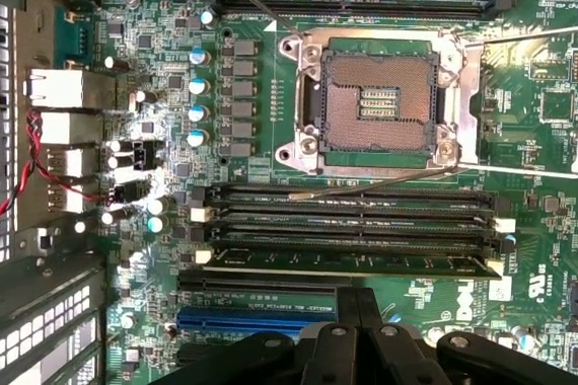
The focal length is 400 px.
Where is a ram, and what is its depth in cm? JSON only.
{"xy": [345, 261], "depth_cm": 19.3}
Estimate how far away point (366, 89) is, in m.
0.209
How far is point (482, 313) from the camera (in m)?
0.211
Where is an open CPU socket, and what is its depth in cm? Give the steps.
Location: (377, 101)
Edge pixels: (297, 101), (469, 105)
Size in pixels = sqrt((469 - 297)**2 + (105 - 101)**2) = 172 px
Actual size ~ 8.6 cm
Depth = focal length * actual size / size in pixels = 400 * 8.6 / 172 = 20.0 cm
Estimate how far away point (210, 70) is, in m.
0.210
